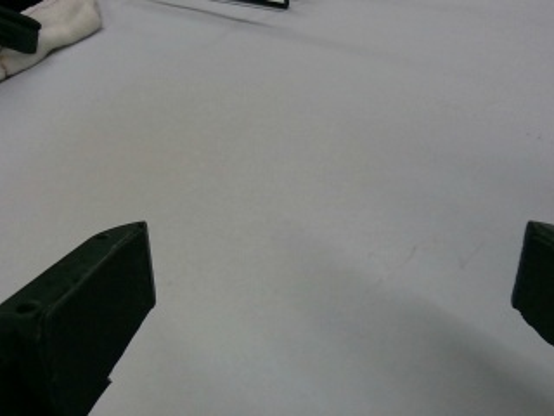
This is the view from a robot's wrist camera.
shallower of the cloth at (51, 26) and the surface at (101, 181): The surface at (101, 181)
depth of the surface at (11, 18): 36.7 centimetres
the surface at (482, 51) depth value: 20.6 centimetres
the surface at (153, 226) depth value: 19.8 centimetres
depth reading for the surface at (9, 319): 5.8 centimetres
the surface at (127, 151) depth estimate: 24.7 centimetres
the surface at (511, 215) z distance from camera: 14.2 centimetres
